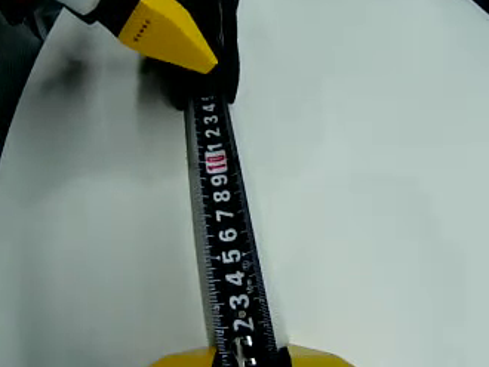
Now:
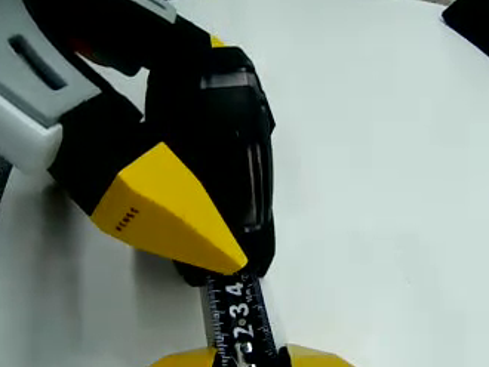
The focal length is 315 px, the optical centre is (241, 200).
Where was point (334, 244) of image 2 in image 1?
[292, 87]
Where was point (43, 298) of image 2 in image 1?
[64, 137]
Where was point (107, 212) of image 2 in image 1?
[130, 28]
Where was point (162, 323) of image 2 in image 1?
[158, 137]
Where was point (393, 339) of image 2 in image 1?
[341, 150]
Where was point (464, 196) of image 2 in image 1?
[410, 70]
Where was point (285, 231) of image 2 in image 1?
[254, 78]
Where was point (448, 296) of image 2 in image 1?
[390, 130]
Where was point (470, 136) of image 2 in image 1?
[423, 36]
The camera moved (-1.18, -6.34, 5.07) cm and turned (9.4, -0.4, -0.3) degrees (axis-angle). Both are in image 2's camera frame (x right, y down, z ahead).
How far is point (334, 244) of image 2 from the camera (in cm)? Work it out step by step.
Match in image 1: (292, 87)
Lens distortion: too large to triangulate
Depth by eye ≈ 15.2 cm
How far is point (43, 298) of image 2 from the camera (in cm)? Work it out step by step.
Match in image 1: (64, 137)
Lens distortion: too large to triangulate
Depth by eye ≈ 13.6 cm
